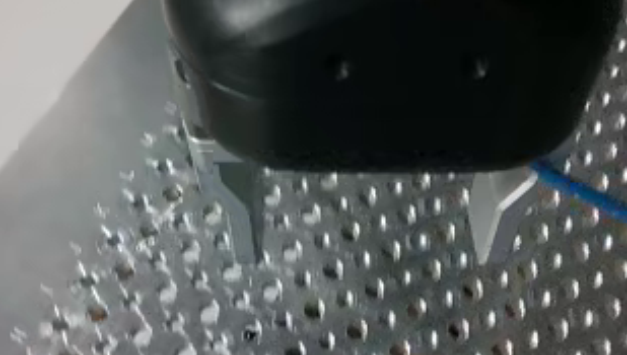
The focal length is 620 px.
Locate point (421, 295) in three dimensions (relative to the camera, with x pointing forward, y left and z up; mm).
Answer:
(269, -48, -52)

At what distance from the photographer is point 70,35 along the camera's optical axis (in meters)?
0.32

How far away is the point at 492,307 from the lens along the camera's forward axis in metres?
0.27

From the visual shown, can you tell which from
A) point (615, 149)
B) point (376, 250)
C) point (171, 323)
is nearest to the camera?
point (171, 323)

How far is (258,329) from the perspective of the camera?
25.7 centimetres

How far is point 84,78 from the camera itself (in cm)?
30.5

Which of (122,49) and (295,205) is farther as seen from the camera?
(122,49)

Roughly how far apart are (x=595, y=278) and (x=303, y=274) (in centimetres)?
13.5

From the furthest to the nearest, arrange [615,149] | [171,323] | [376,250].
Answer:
1. [615,149]
2. [376,250]
3. [171,323]

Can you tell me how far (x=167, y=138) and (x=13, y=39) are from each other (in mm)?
96

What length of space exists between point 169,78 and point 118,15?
0.05m

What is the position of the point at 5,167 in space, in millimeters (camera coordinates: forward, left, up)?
(280, 138, 4)

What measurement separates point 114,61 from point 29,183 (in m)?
0.07

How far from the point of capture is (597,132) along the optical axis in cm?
31.7

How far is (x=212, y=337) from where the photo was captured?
0.25m

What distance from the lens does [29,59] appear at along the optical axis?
0.31 m

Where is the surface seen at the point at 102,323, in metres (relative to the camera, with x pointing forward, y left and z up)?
(0.253, 0.087, -0.060)

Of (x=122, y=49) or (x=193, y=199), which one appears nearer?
(x=193, y=199)

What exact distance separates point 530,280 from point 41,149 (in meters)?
0.23

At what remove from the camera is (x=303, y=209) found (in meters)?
0.28

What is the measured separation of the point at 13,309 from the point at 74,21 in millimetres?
150

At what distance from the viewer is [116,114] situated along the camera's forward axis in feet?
0.98

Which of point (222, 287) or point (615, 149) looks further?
point (615, 149)
